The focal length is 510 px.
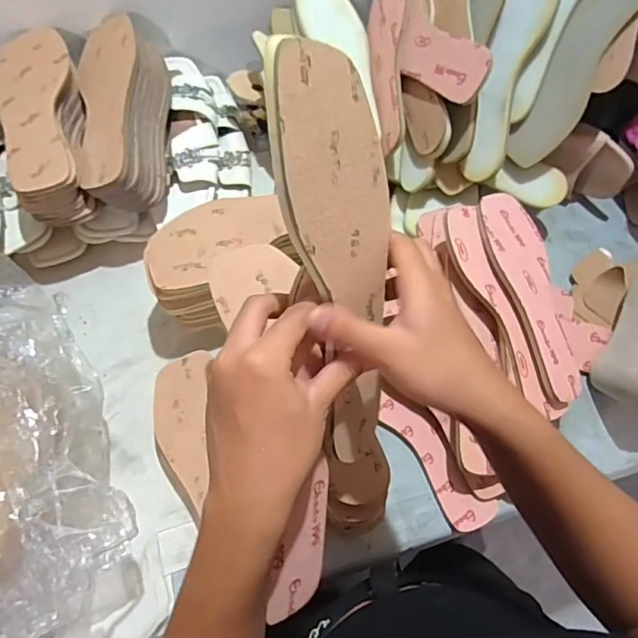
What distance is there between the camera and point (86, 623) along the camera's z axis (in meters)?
0.479

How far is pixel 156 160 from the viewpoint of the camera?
2.044 feet

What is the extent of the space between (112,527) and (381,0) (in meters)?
0.681

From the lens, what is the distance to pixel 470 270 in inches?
21.02

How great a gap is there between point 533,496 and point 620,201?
0.578m

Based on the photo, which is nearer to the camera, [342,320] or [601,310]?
[342,320]

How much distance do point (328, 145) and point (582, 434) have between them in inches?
18.65

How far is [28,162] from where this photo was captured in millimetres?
565

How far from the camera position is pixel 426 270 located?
0.303 metres

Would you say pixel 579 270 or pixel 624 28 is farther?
pixel 579 270

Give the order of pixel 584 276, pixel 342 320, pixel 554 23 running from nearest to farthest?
1. pixel 342 320
2. pixel 554 23
3. pixel 584 276

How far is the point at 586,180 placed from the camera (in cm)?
69.1

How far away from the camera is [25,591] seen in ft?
1.169

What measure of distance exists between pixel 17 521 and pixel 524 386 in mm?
453

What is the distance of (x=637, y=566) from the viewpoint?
28.0 centimetres

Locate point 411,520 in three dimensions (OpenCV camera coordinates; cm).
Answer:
(10.1, 21.9, 53.0)

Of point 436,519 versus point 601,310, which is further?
point 601,310

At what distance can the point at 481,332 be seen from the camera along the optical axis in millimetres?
540

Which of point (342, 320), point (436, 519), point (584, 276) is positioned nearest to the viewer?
point (342, 320)

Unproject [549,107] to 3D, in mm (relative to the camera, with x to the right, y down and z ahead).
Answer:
(265, -238, 602)

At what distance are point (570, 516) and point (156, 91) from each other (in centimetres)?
63.1

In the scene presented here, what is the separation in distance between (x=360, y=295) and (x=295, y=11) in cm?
53.8

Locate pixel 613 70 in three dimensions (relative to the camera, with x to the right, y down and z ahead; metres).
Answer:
(0.325, -0.269, 0.579)
